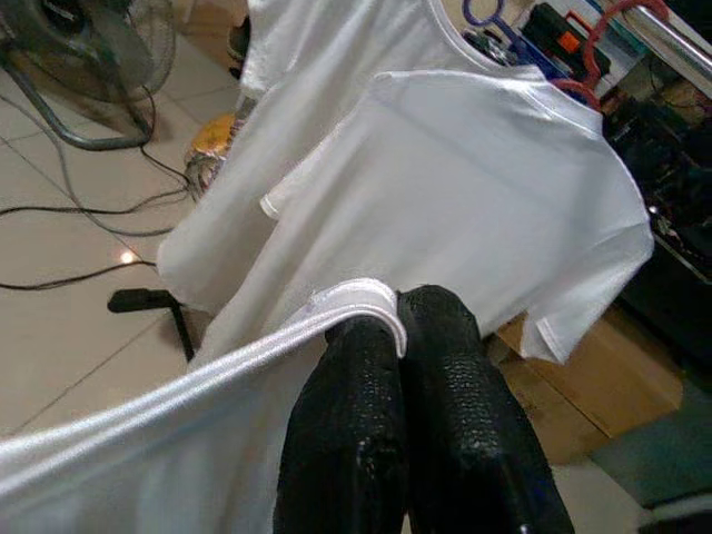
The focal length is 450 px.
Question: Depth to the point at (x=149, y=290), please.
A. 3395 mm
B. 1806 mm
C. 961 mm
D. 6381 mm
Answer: C. 961 mm

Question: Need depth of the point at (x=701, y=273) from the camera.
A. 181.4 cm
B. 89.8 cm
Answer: B. 89.8 cm

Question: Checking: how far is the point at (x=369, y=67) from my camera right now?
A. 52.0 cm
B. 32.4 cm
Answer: A. 52.0 cm

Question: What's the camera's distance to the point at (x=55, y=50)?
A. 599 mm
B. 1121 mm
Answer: B. 1121 mm

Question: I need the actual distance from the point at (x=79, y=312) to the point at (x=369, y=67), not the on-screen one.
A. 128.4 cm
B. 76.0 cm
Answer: B. 76.0 cm

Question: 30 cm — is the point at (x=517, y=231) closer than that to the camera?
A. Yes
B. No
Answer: B. No

